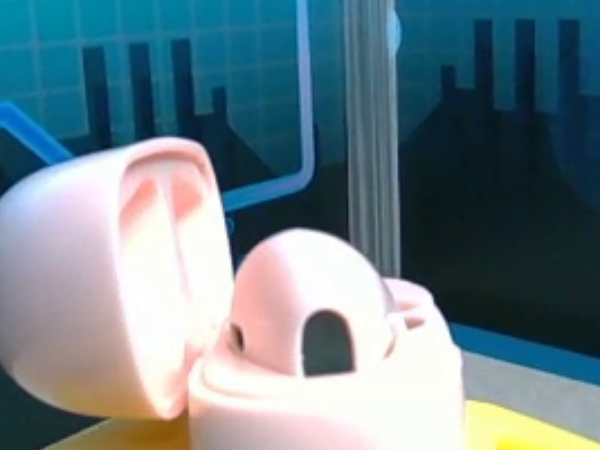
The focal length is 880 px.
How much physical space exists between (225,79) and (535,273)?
341 millimetres

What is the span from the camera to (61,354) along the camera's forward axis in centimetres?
6.8

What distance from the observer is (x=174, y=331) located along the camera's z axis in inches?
2.88

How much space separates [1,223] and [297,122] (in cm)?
77.9

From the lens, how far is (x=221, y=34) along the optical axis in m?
0.76

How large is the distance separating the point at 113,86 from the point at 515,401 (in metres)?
0.41

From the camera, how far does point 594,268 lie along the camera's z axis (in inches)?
30.89

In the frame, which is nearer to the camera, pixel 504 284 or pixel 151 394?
pixel 151 394

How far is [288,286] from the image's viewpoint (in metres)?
0.06

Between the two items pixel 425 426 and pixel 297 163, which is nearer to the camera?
pixel 425 426

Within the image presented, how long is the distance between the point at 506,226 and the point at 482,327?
0.11m

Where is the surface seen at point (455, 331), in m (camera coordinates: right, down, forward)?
(0.157, 0.106, 0.893)

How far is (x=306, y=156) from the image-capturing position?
0.86m

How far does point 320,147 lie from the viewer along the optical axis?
0.87 metres

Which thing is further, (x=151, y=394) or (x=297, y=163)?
(x=297, y=163)

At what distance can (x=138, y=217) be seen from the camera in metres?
0.08

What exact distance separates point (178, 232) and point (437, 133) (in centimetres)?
79.9

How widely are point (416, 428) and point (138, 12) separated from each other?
0.67 metres

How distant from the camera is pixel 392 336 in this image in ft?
0.22

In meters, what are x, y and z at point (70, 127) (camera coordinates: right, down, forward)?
(-0.172, -0.075, 0.662)

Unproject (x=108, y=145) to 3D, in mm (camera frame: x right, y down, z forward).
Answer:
(-149, -63, 688)
